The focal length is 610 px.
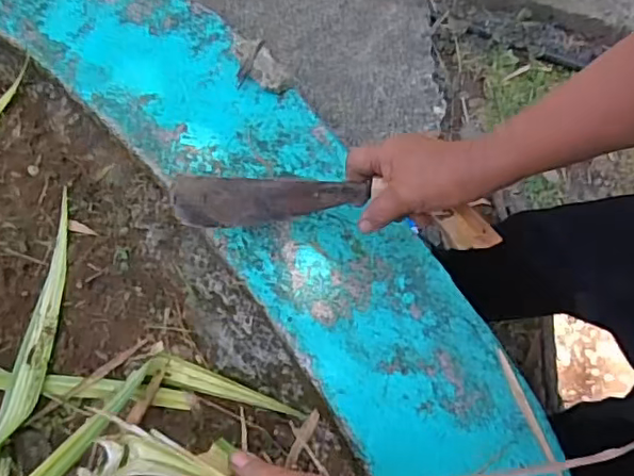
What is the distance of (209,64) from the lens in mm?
695

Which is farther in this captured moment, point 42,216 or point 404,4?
point 404,4

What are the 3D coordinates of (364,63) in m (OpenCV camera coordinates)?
(0.091, -0.334, 1.137)

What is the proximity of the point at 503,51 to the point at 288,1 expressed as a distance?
447 mm

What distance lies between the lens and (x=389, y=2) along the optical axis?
1161 mm

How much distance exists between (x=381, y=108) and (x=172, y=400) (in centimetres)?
68.5

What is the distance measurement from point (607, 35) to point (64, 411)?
1174 mm

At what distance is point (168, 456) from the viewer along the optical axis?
1.370 feet

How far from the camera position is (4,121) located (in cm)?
71.0

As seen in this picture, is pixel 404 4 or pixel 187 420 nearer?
pixel 187 420

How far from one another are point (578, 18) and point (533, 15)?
0.283 feet

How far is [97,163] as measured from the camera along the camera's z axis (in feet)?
2.276

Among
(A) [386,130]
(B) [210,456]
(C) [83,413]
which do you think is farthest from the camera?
(A) [386,130]

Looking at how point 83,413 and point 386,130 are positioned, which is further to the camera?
point 386,130

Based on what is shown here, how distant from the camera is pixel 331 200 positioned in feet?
1.774

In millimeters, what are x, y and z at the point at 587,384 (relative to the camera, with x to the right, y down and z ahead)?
(508, 274, 1155)

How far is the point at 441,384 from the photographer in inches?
23.07

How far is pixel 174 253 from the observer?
66.1 cm

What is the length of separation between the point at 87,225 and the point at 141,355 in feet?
0.522

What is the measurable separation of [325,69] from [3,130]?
598 millimetres

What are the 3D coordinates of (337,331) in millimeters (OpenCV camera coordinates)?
(20, 91, 600)

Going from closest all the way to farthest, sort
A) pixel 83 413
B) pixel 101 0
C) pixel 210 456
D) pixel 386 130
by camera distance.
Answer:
pixel 210 456 < pixel 83 413 < pixel 101 0 < pixel 386 130

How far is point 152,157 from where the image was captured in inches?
25.51
